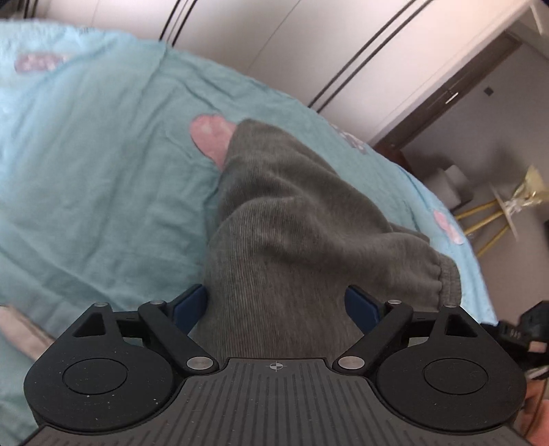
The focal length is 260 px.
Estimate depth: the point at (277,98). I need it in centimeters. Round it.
approximately 35 centimeters
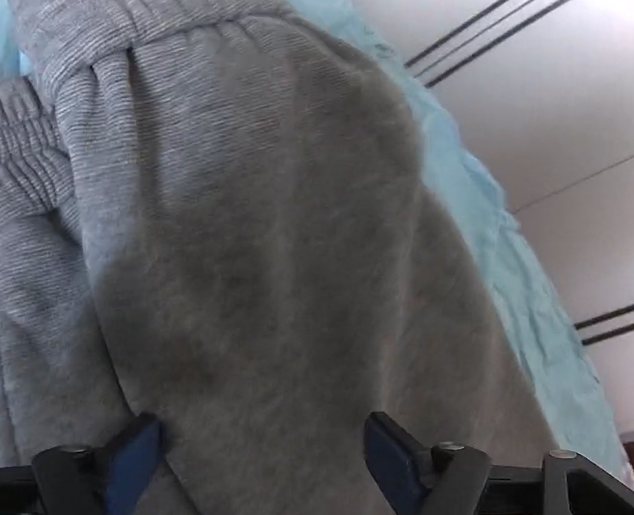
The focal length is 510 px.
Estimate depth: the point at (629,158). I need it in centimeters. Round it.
approximately 112 centimeters
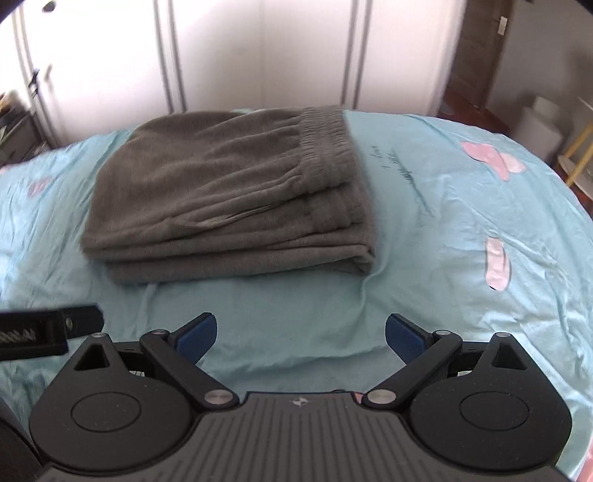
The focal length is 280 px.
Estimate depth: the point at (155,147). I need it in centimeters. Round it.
approximately 32 centimeters
